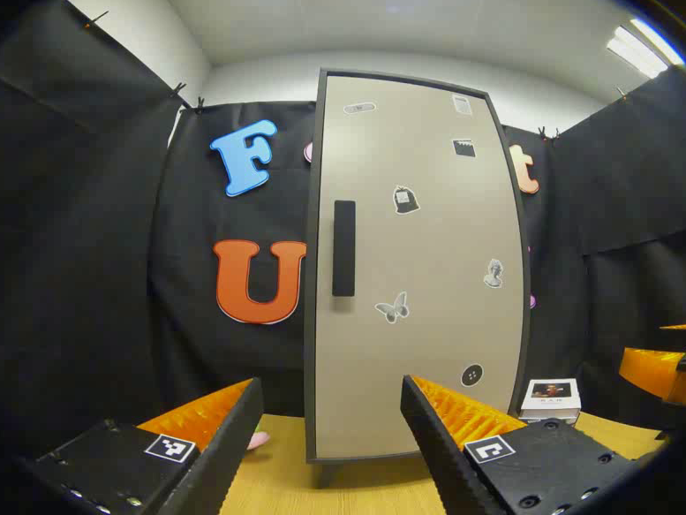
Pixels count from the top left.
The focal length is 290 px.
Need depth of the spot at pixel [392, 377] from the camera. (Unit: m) 0.384 metres
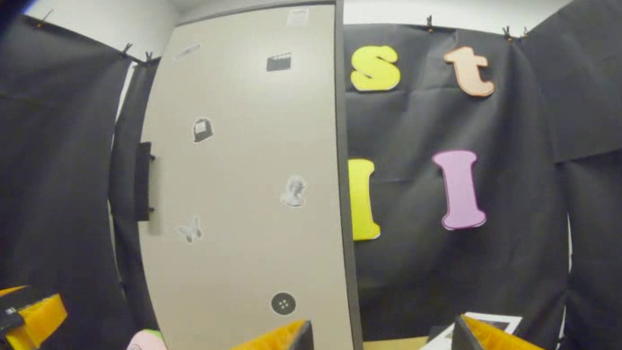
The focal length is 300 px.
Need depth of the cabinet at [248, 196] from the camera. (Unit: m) 0.448 metres
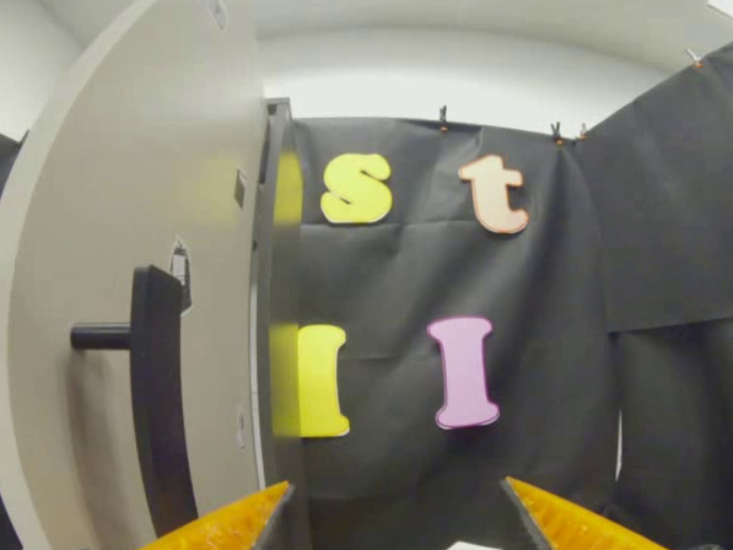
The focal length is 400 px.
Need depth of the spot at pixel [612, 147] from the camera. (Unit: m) 0.931 metres
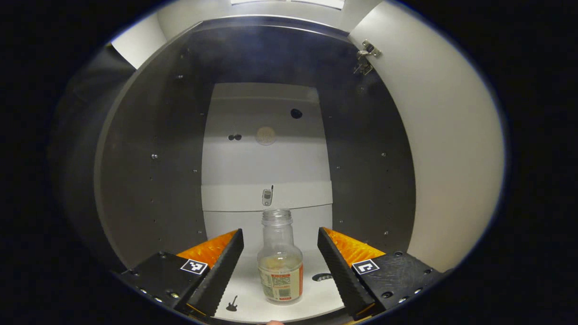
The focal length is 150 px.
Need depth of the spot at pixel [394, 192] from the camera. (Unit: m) 0.185 metres
